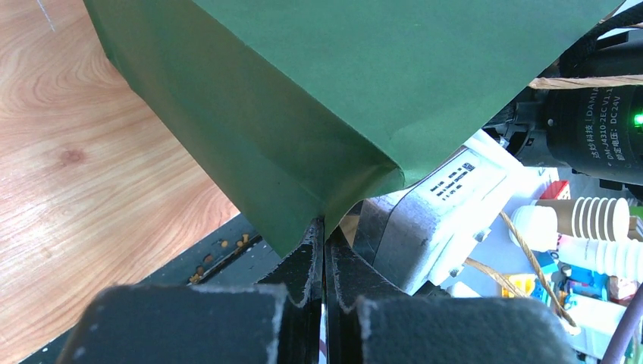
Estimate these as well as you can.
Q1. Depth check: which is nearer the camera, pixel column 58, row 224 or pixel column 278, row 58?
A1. Pixel column 278, row 58

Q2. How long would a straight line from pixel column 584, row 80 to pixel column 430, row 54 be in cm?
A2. 6.9cm

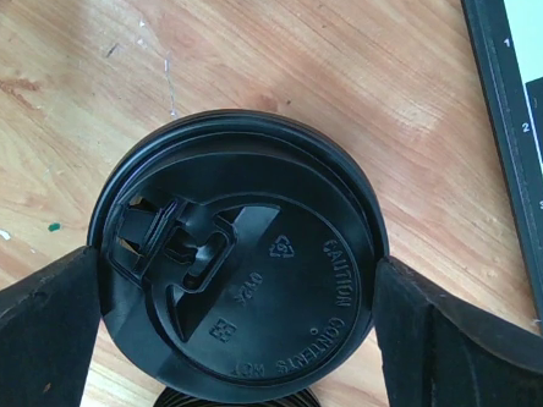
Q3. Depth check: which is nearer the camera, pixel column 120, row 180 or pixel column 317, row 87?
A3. Pixel column 120, row 180

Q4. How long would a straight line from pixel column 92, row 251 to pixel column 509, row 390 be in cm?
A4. 10.8cm

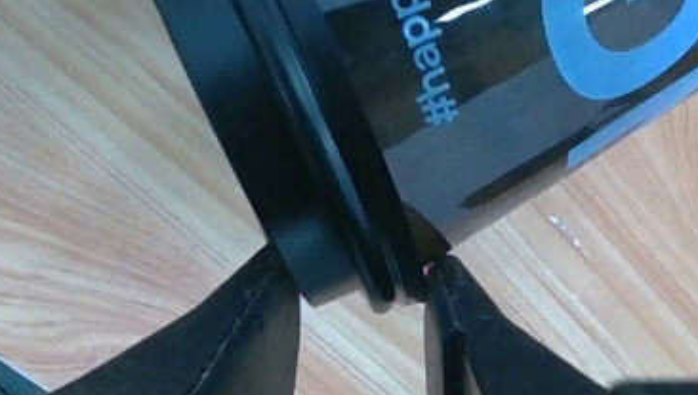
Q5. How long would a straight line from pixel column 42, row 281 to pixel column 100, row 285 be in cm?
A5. 1.3cm

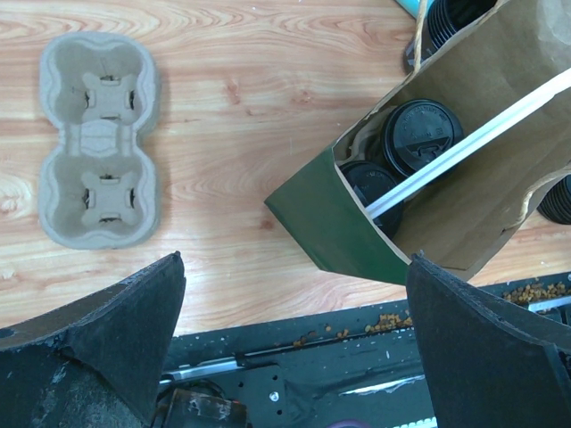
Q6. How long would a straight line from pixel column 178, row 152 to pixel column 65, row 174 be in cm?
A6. 12.4cm

